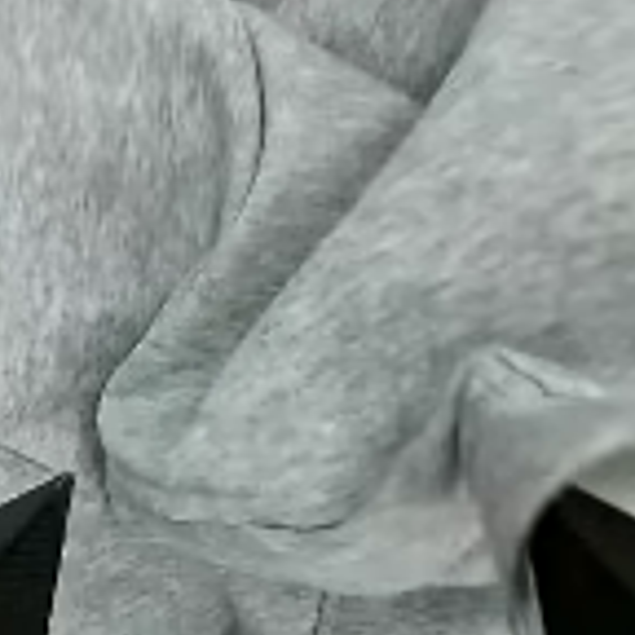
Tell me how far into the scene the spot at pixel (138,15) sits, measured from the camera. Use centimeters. 27.2 cm
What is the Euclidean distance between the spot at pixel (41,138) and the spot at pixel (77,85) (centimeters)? 1.6 cm
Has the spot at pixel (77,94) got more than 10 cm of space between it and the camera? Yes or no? yes
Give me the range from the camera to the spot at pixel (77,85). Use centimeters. 27.3 cm
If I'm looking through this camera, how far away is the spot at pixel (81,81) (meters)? 0.273 m
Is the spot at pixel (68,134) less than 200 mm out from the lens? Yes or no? no
